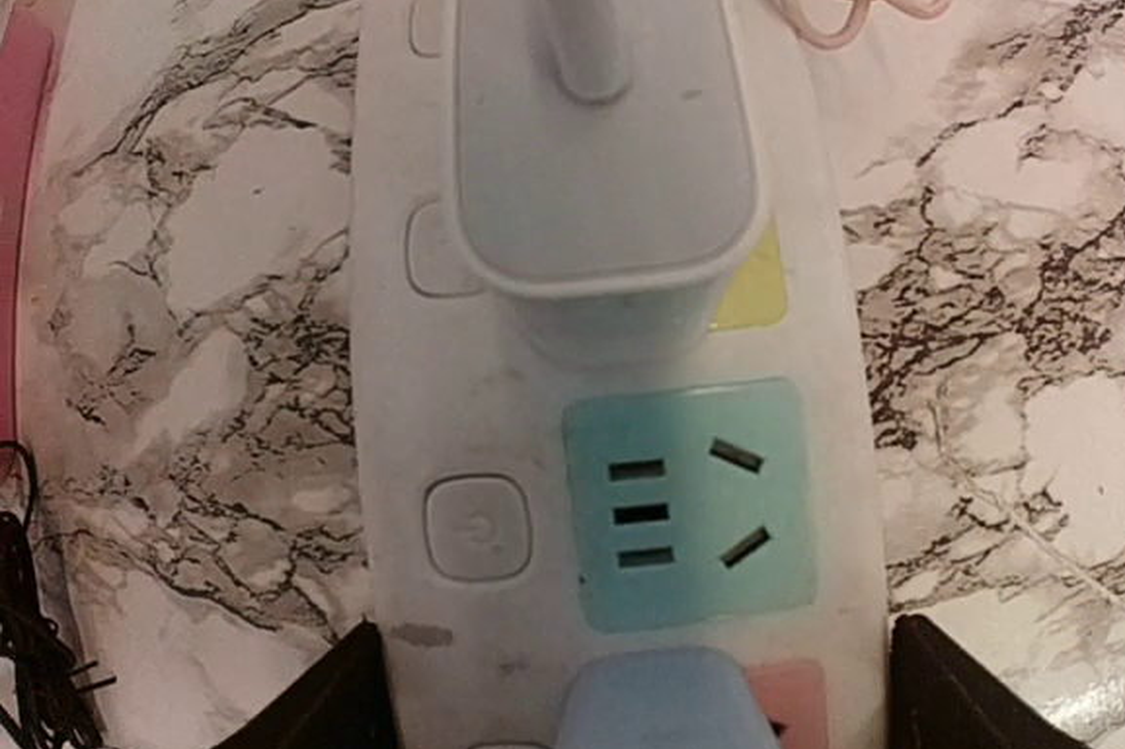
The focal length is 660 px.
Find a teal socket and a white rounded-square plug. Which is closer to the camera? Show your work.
Teal socket: pixel (683, 506), depth: about 9.1 cm
White rounded-square plug: pixel (595, 133), depth: about 6.1 cm
Depths: 6.1 < 9.1
Closer: white rounded-square plug
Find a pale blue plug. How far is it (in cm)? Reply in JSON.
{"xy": [654, 720], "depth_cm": 6.6}
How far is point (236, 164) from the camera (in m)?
0.135
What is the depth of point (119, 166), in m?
0.137
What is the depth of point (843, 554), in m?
0.090
